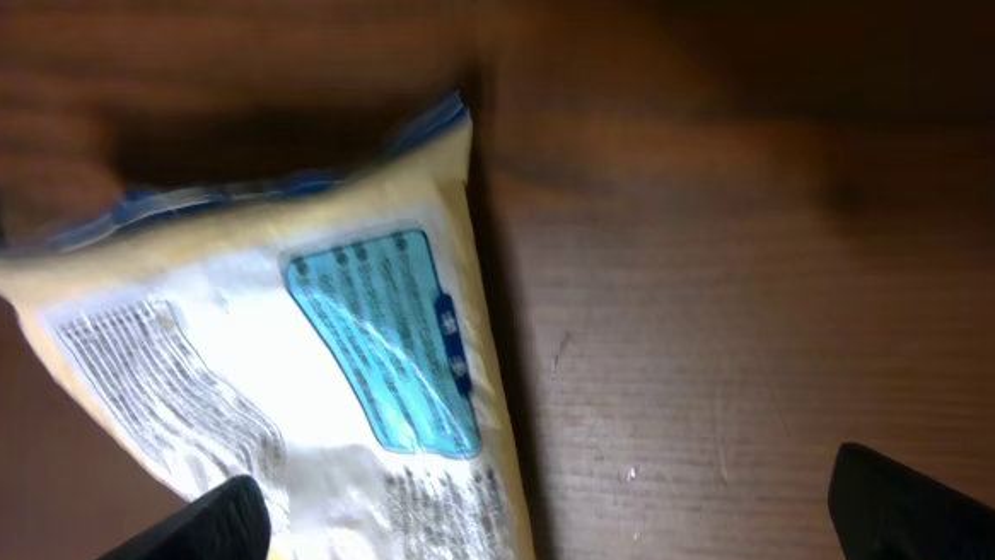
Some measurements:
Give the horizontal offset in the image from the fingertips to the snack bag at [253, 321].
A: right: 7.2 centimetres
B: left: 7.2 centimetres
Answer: B
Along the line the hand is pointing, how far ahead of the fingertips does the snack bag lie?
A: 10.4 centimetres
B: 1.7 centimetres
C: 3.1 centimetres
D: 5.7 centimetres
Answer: D
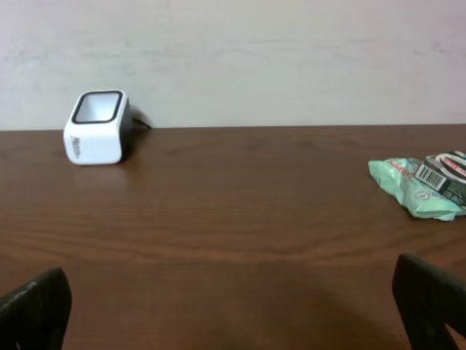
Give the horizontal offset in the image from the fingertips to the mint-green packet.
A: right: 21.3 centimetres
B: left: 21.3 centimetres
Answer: A
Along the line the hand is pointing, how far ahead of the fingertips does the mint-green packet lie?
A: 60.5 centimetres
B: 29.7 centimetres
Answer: B
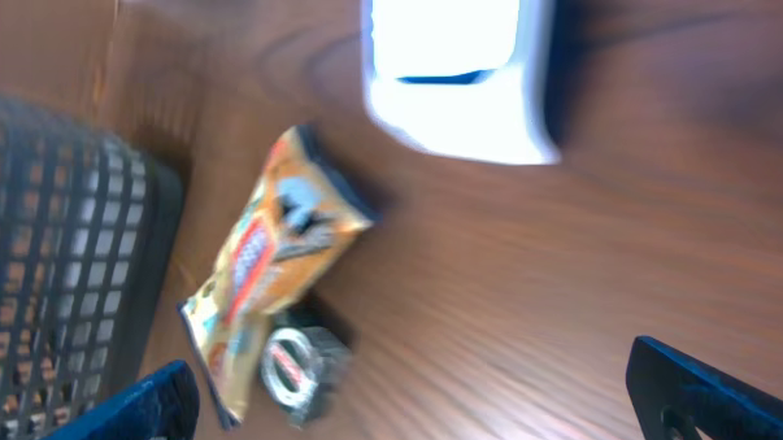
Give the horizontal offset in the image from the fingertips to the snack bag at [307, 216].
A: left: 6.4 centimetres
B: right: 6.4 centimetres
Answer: A
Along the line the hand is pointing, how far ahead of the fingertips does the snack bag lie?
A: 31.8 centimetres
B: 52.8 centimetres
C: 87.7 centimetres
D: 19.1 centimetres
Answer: D
